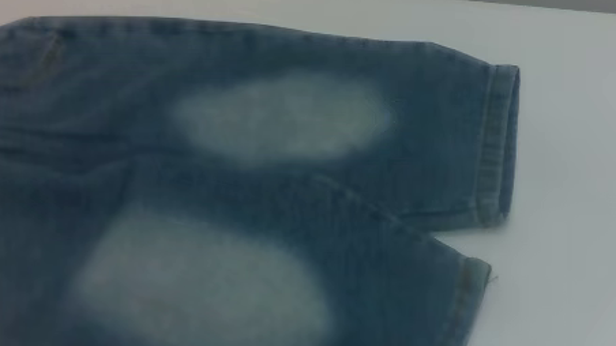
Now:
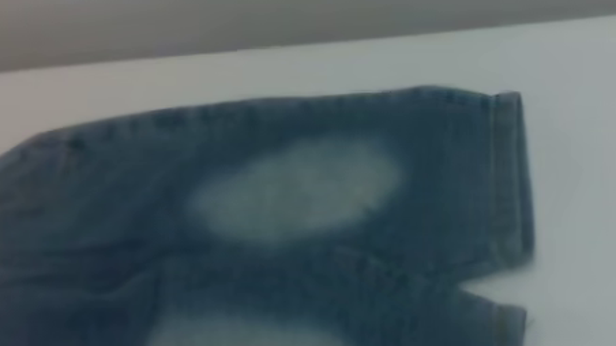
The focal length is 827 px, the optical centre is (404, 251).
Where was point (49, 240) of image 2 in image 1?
[22, 118]
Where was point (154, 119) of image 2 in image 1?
[151, 24]
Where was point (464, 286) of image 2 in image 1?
[434, 235]
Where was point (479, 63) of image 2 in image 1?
[484, 34]
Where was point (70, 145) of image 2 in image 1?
[60, 33]
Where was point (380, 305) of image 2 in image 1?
[349, 237]
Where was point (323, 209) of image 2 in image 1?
[308, 138]
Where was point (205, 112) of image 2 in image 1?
[204, 27]
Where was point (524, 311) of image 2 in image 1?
[489, 266]
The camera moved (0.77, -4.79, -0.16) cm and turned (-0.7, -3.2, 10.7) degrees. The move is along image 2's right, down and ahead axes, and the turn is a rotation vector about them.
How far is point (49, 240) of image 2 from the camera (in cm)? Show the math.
In image 1: (22, 118)
Lens distortion: small
With the camera's turn undone = (22, 118) rotated by (0.7, 3.2, -10.7) degrees = (58, 178)
Shift in y = 178 - 240 = -62 px
Pixels from centre = 178 - 251 = -73 px
Depth = (focal length * move down - pixels from centre * move ahead) / shift = (827 * (-4.79) - (-73) * (-0.16)) / (-62) = (-3961.33 - 11.68) / (-62) = -3973.01 / (-62) = 64.1 cm
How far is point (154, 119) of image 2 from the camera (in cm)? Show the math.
In image 1: (151, 24)
Lens distortion: small
With the camera's turn undone = (151, 24) rotated by (0.7, 3.2, -10.7) degrees = (162, 63)
Shift in y = 63 - 119 = -56 px
Pixels from centre = 63 - 251 = -188 px
Depth = (focal length * move down - pixels from centre * move ahead) / shift = (827 * (-4.79) - (-188) * (-0.16)) / (-56) = (-3961.33 - 30.08) / (-56) = -3991.41 / (-56) = 71.3 cm
